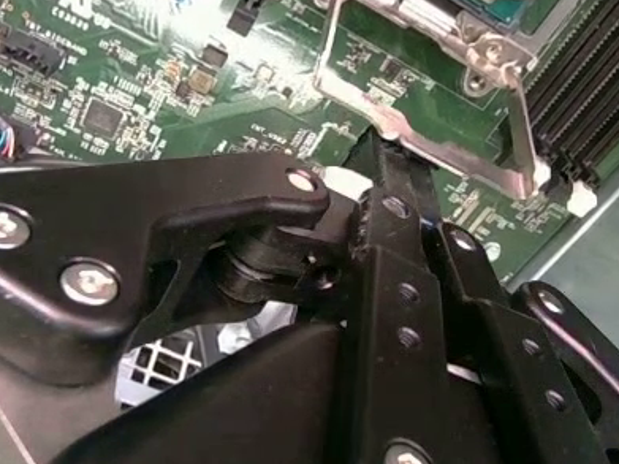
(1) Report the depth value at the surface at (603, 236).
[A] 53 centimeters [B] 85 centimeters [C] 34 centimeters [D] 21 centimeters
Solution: [D] 21 centimeters
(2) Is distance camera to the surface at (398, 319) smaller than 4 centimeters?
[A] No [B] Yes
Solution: [A] No
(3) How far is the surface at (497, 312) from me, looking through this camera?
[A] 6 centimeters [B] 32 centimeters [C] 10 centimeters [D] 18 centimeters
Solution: [C] 10 centimeters
